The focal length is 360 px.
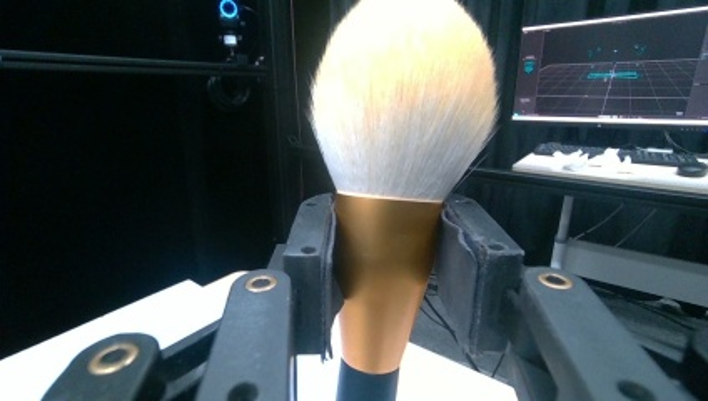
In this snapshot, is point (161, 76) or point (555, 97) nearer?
point (161, 76)

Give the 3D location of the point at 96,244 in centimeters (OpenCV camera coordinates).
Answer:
(-74.6, 12.9, 104.5)

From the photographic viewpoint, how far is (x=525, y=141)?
1.662m

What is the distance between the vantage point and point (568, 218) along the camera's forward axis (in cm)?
137.3

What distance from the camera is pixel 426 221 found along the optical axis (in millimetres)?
88

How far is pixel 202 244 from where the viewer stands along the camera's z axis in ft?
4.396

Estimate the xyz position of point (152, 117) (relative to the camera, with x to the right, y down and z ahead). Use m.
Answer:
(-0.616, -0.253, 1.109)

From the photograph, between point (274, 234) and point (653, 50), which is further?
point (274, 234)

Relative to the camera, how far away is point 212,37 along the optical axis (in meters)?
1.204

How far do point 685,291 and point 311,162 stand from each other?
58.46 inches

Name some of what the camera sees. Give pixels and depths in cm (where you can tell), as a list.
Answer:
- lit monitor (613, 67): 123.4 cm
- keyboard (623, 154)
- makeup brush (393, 182)

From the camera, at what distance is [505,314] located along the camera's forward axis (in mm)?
73

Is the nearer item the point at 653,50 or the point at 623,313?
the point at 653,50

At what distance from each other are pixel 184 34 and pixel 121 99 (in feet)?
0.944

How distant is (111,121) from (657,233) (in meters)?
2.057

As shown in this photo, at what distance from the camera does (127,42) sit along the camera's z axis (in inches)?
39.62

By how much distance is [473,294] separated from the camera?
0.245 feet

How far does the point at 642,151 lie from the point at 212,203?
1511 millimetres
